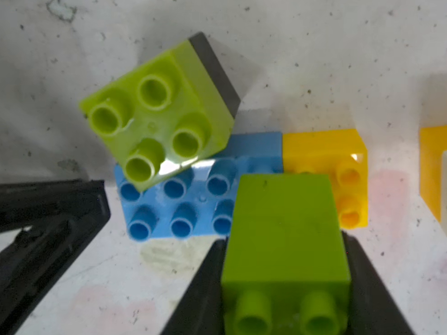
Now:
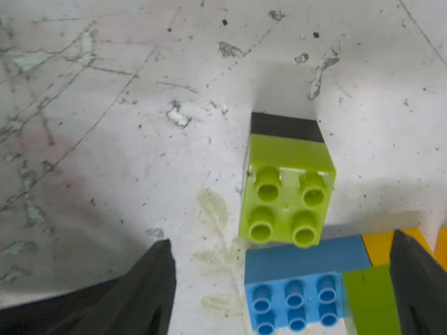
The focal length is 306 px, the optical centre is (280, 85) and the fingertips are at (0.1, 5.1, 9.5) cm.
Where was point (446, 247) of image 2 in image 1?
[428, 148]
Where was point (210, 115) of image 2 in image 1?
[96, 2]
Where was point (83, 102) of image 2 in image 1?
out of view
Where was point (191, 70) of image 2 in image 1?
out of view
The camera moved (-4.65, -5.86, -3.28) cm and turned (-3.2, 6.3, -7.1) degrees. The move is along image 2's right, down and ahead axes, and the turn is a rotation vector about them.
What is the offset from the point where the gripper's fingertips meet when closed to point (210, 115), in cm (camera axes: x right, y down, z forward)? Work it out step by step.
Match in image 1: (96, 2)
Lens distortion: small
Without the rotation = (96, 2) rotated by (3.2, -6.3, 7.1) degrees = (57, -50)
Disparity in y = -50 - 115 = -165 px
Pixels from centre = -50 - 85 = -135 px
Depth = (focal length * move down - pixels from centre * move ahead) / disparity = (306 * (-5.86) - (-135) * (-3.28)) / (-165) = (-1793.16 - 442.8) / (-165) = -2235.96 / (-165) = 13.6 cm
Right of the camera = (x - centre x) * depth / focal length = (210 - 280) * 13.6 / 306 = -3.1 cm
Down from the camera = (y - centre y) * depth / focal length = (115 - 85) * 13.6 / 306 = 1.3 cm
Offset = (right, down, depth) - fingertips = (-3.1, 1.3, 13.6) - (0.1, 5.1, 9.5) = (-3.2, -3.8, 4.1) cm
Would the fingertips close on that exact spot? no
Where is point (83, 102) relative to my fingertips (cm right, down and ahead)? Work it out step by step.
Match in image 1: out of view, so can't triangulate
Depth by eye ~ 13.4 cm
Right of the camera = (x - centre x) * depth / focal length = (83 - 280) * 13.4 / 306 = -8.6 cm
Down from the camera = (y - centre y) * depth / focal length = (102 - 85) * 13.4 / 306 = 0.7 cm
Offset = (right, down, depth) - fingertips = (-8.6, 0.7, 13.4) - (0.1, 5.1, 9.5) = (-8.7, -4.4, 3.9) cm
Would the fingertips close on that exact spot? no
